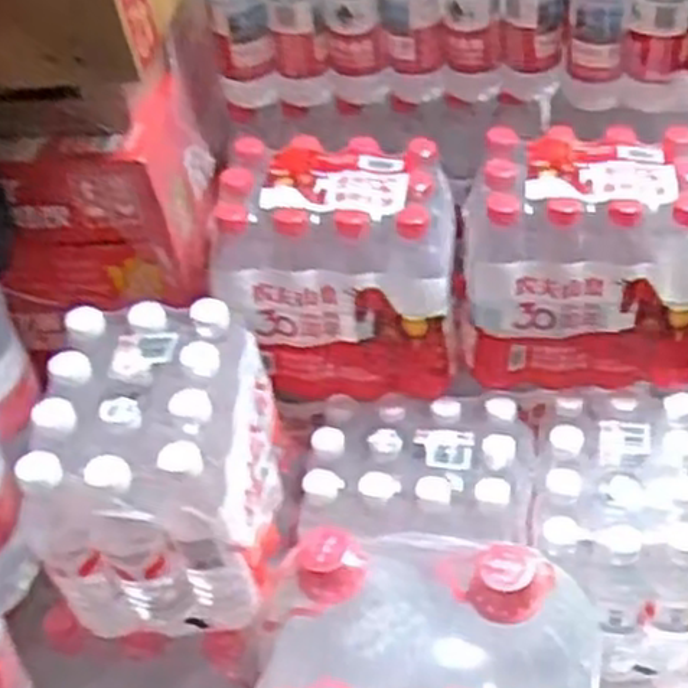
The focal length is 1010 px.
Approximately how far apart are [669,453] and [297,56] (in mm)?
573

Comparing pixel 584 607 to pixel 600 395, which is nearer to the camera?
pixel 584 607

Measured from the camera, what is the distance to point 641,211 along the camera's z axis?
968 millimetres

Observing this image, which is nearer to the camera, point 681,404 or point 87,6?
point 87,6

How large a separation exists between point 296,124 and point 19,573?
562mm

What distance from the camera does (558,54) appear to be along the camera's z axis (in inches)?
41.22

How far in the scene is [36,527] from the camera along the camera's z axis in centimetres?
89.9

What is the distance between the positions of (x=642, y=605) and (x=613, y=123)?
1.651ft

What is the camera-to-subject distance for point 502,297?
1.02 metres

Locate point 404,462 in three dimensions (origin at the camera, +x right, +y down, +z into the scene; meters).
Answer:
(0.064, 0.124, 1.051)

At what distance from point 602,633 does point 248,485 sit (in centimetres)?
39.2

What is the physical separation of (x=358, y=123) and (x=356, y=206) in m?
0.18

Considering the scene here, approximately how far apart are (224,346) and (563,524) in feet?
1.22

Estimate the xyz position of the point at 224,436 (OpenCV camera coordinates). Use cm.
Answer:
(-10.4, 8.2, 91.1)

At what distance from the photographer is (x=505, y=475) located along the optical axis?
3.397ft

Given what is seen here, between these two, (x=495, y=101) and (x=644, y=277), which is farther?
(x=495, y=101)

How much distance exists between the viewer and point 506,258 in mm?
999

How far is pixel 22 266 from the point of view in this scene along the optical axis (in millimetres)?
1103

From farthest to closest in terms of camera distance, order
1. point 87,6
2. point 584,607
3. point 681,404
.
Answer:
1. point 681,404
2. point 584,607
3. point 87,6

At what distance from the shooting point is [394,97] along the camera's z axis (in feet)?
3.67

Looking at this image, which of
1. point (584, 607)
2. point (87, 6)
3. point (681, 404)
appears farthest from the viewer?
point (681, 404)

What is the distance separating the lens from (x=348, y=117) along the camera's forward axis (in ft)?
3.77

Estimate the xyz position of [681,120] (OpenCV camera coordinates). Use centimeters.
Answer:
(36.1, -23.8, 106.1)
